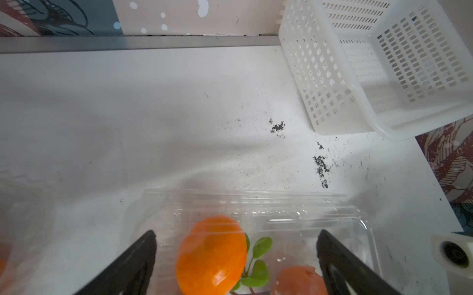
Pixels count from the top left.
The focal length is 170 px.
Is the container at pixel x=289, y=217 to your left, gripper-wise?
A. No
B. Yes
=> A
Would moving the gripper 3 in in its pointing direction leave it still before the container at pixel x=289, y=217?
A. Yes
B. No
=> A
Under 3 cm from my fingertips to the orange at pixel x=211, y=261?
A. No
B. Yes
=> A
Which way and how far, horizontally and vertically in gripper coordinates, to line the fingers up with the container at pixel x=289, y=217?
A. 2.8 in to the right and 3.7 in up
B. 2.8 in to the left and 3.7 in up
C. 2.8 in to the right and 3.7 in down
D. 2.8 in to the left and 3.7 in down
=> C
